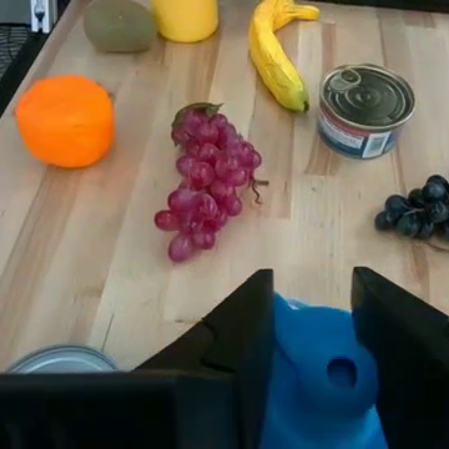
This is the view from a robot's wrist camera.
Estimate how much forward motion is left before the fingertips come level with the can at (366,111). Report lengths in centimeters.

Projected onto the approach axis, the distance from the fingertips to the can at (366,111) comes to 26.8 centimeters.

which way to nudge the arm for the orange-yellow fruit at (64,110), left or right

Relative to the end effector, the orange-yellow fruit at (64,110) falls on the left.

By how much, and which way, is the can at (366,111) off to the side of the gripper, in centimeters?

To be in line with the can at (366,111), the fingertips should slide 6.2 centimeters right.

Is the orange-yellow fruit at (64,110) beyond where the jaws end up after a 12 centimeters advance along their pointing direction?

Yes.

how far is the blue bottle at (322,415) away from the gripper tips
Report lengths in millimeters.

From the end effector fingertips to the blue bottle at (322,415) it is 31 millimeters.

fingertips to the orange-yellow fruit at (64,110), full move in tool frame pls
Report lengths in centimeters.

The TCP reaches the orange-yellow fruit at (64,110) after a tool-frame translation of 17.9 centimeters left, 2.6 centimeters up and 22.5 centimeters forward.

